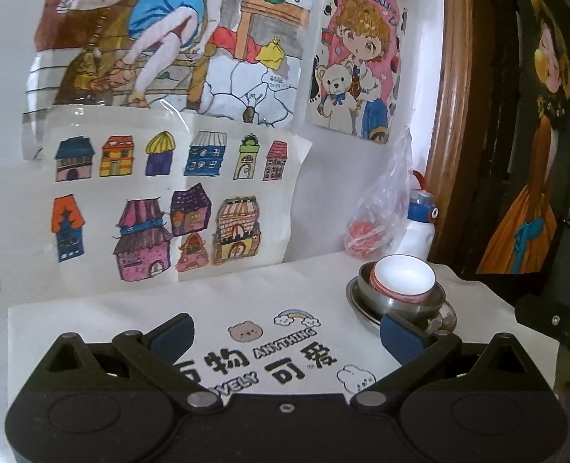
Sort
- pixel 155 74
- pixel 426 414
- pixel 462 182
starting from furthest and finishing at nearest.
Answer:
pixel 462 182, pixel 155 74, pixel 426 414

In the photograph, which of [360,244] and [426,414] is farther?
[360,244]

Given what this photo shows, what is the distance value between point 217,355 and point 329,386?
117mm

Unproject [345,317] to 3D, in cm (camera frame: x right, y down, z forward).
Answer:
(8.2, 11.5, 37.1)

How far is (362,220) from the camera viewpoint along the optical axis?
557mm

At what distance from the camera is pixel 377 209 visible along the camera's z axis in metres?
0.522

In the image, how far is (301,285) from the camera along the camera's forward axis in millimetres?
439

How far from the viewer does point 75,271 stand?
0.944ft

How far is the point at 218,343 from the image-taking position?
287mm

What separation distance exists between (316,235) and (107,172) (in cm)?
38.1

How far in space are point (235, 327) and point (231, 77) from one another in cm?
31.7

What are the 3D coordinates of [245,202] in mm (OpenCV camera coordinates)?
(-58, -43, 426)

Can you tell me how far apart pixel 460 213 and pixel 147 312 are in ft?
2.436

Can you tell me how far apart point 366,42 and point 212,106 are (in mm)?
343

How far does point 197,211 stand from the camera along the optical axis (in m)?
0.377

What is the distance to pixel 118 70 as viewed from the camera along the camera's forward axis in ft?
0.813

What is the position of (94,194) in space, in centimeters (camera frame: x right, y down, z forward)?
(-22.1, -4.6, 28.1)

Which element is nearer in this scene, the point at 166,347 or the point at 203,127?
the point at 166,347

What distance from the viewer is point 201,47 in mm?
297

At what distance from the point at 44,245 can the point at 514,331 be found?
707mm

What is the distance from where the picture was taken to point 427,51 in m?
0.553

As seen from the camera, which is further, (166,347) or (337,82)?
(337,82)

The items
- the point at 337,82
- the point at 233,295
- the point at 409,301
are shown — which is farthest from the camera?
the point at 337,82
